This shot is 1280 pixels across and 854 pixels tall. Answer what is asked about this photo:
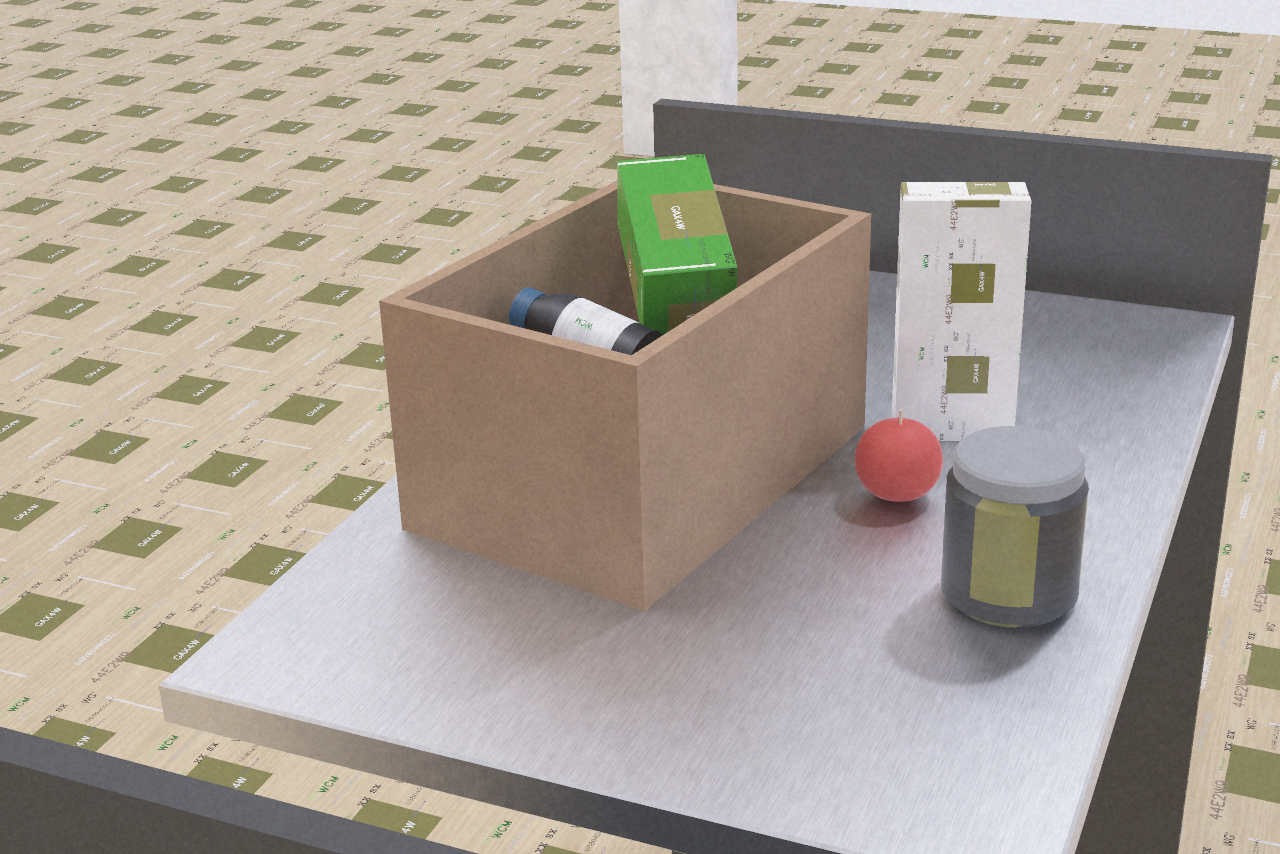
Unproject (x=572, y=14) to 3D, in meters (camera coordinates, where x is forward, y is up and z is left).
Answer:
(5.708, 1.312, 0.215)

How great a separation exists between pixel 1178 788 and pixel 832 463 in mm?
702

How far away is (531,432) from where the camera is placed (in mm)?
1126

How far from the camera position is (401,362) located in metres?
1.168

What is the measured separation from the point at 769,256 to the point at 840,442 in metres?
0.147

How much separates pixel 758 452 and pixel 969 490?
18.1cm

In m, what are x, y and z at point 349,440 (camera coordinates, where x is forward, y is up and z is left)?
(3.064, -0.023, 0.496)

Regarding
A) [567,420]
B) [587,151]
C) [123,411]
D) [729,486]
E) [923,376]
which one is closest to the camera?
[567,420]

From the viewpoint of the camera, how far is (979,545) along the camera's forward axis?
1081mm

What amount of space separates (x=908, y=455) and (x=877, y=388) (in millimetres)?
203

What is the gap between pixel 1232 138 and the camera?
14.430 feet

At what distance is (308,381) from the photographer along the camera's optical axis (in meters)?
3.282

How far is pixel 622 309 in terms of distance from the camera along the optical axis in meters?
1.384

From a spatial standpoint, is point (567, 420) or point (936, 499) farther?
point (936, 499)

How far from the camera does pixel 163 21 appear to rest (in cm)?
577.7

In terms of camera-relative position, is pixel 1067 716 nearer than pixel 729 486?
Yes

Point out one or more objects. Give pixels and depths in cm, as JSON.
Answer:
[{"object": "jar", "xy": [1014, 526], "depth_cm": 106.5}]

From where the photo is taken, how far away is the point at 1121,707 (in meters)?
1.765
